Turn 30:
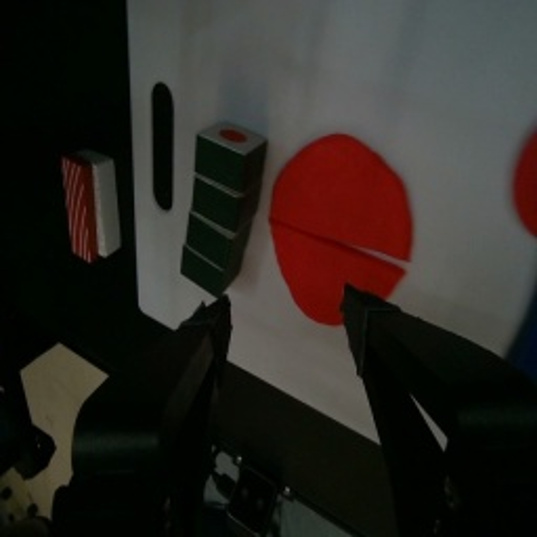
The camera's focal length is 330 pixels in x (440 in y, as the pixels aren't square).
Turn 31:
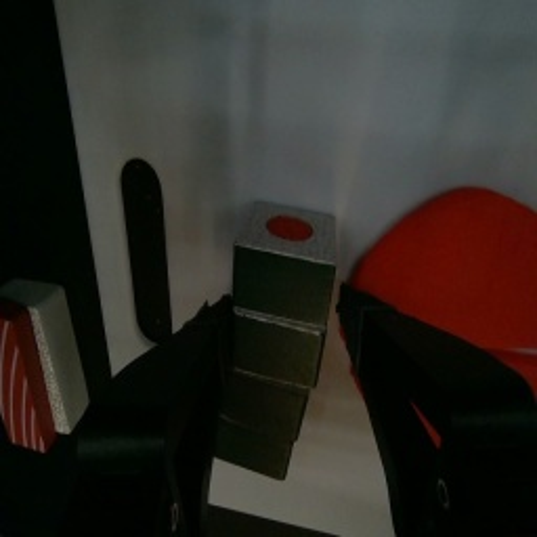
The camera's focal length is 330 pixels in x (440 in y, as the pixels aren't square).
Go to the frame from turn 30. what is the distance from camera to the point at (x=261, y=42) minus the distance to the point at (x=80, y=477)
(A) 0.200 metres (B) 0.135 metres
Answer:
(B) 0.135 metres
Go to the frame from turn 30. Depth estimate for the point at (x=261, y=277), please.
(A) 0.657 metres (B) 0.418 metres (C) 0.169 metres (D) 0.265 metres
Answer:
(D) 0.265 metres
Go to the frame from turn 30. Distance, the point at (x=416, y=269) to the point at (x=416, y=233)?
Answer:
0.018 metres.
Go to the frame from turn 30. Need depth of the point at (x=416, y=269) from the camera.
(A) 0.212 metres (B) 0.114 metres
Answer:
(A) 0.212 metres
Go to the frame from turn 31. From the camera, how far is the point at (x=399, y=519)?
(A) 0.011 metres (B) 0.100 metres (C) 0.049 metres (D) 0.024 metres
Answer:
(B) 0.100 metres
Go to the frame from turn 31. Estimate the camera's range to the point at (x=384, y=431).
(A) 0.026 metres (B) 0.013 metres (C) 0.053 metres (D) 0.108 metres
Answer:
(D) 0.108 metres
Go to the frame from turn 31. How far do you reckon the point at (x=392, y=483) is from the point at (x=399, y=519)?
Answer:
0.008 metres.
